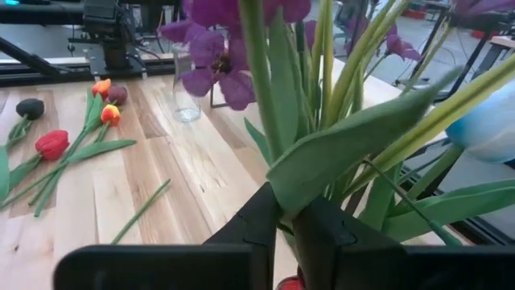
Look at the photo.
Input: How far am I from the pink flower located at (322, 172), measured at the fingertips? [cm] A rough figure will do.
Output: 3
